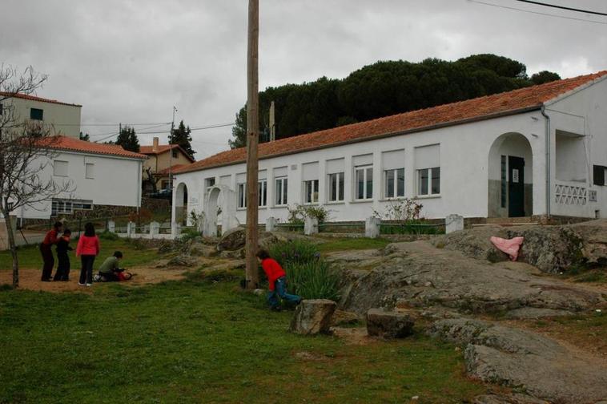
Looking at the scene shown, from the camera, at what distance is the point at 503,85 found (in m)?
44.0

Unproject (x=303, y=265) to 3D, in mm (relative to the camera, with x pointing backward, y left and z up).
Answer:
(-14156, -8, -1340)

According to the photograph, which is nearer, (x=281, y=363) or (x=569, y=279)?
(x=281, y=363)

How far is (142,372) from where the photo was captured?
7516 millimetres

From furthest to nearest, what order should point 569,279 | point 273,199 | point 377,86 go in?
point 377,86 → point 273,199 → point 569,279

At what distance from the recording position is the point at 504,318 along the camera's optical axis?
10.0 metres

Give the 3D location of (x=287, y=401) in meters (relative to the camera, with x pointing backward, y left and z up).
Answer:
(-6.43, 0.16, -1.91)

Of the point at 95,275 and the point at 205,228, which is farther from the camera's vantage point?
the point at 205,228

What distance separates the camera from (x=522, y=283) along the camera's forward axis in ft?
36.4

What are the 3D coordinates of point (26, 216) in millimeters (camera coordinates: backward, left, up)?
(-43062, 17718, -949)

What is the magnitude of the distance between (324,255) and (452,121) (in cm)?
919

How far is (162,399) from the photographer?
645 cm

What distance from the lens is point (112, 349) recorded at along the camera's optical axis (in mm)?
8695

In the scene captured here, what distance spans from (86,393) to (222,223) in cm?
1883

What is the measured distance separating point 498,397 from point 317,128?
42599 millimetres

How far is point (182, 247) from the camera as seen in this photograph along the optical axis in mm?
22438

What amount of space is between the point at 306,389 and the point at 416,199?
61.3 feet

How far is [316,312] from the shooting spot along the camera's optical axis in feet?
32.0

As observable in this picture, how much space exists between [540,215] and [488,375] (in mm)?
14788

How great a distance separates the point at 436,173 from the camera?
24672mm

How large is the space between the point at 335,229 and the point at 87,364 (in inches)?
670

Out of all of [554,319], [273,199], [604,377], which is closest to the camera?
[604,377]

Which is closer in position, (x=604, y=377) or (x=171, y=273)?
(x=604, y=377)
